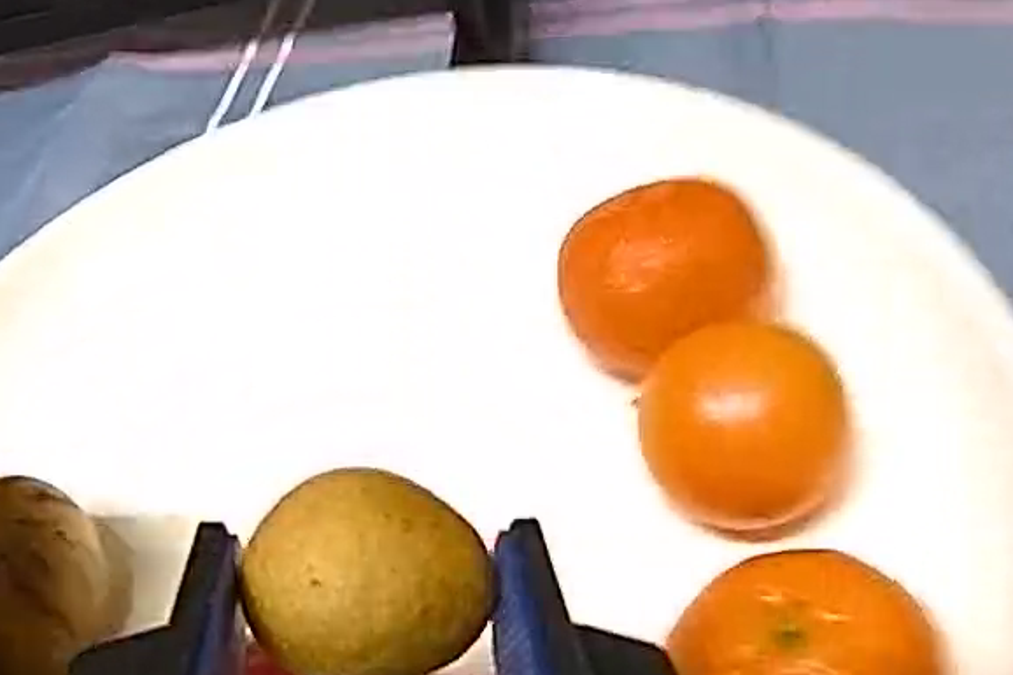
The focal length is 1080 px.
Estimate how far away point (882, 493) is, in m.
0.173
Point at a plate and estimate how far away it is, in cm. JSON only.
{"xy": [319, 227], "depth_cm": 26.5}
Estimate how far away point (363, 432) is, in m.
0.229
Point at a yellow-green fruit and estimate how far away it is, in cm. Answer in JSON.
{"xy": [367, 577], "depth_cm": 10.6}
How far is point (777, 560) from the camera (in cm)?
14.5
